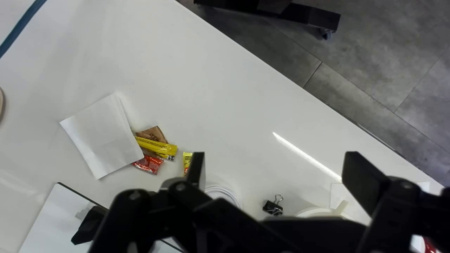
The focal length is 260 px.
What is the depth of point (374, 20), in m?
1.22
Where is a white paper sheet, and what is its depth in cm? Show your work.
Pixel: (96, 127)
Edge pixels: (87, 107), (118, 168)
Apparent size = √((118 − 87)² + (168 − 107)²) = 68 px
True size ≈ 12.2 cm
Depth = focal length × true size / apparent size = 260 × 12.2 / 68 = 46.6 cm
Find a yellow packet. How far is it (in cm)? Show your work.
Pixel: (166, 148)
Edge pixels: (137, 142), (176, 151)
Apparent size = √((176 − 137)² + (151 − 142)²) = 40 px
True size ≈ 6.7 cm
Depth = focal length × true size / apparent size = 260 × 6.7 / 40 = 43.5 cm
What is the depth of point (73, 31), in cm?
42.6
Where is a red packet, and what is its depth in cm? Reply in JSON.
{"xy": [149, 163], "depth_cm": 46.0}
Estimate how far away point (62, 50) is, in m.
0.43
